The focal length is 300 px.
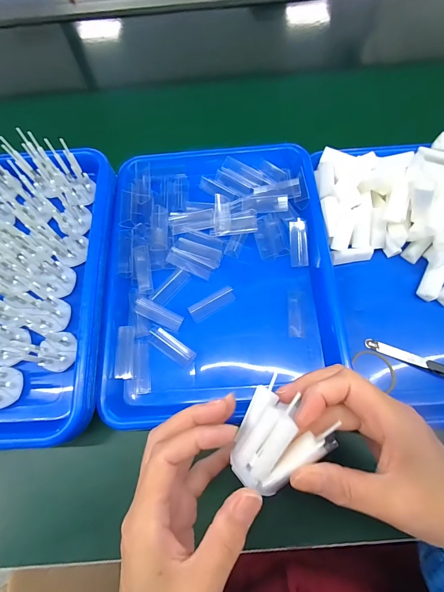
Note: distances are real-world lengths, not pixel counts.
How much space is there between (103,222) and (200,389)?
0.716 feet

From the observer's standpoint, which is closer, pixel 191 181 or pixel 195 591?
pixel 195 591

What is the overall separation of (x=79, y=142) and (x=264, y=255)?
5.601 feet

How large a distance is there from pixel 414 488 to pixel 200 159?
39.9 centimetres

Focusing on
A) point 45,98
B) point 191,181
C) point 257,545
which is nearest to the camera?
point 257,545

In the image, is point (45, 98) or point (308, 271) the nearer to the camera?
point (308, 271)

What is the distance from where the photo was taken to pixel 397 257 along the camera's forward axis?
356 millimetres

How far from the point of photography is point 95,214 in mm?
343

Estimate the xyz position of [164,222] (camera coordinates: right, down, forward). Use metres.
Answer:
(-0.070, -0.090, 0.367)

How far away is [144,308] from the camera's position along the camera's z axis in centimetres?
33.3

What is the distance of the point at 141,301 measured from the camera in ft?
1.09

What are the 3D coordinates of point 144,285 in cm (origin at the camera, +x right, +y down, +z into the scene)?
(-8.8, -1.2, 34.1)

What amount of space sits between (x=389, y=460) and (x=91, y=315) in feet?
0.91

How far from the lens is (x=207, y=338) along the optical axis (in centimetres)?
33.6

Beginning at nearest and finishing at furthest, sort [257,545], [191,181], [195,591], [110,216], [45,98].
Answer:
1. [195,591]
2. [257,545]
3. [110,216]
4. [191,181]
5. [45,98]

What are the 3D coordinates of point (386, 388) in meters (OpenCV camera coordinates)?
(0.169, 0.095, 0.307)

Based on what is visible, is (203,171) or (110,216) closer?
(110,216)

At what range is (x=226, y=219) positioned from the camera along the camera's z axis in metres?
0.36

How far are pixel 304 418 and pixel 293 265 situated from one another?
19.8 centimetres

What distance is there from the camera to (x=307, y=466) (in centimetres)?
18.7

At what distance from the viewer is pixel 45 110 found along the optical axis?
138.6 centimetres

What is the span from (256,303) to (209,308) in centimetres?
5.4

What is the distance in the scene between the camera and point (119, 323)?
0.33 metres
